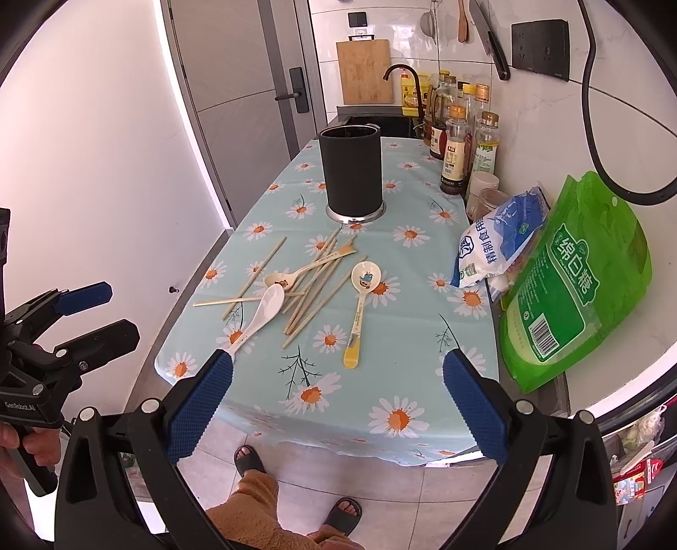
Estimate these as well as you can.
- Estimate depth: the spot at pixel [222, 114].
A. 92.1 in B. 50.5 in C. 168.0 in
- B
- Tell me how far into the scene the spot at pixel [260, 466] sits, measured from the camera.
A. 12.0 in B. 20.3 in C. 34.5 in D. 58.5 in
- C
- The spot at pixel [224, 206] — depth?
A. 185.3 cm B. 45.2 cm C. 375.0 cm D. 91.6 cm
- A
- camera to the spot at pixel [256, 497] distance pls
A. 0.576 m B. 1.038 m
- A
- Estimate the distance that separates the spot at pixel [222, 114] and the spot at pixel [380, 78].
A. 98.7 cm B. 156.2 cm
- A
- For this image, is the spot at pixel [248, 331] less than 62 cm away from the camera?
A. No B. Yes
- B
